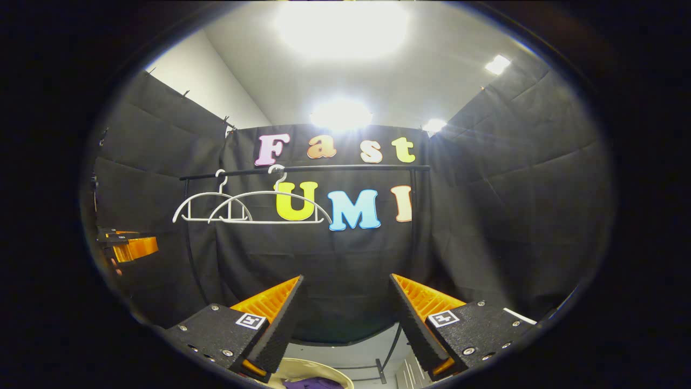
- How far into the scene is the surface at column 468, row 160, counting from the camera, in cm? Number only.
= 81
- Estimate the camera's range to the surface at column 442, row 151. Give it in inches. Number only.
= 45
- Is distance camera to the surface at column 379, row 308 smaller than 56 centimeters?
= no
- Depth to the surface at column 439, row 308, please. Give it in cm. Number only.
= 8
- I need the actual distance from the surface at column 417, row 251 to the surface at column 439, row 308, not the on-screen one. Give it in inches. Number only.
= 46
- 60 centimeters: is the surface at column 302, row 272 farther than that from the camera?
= yes
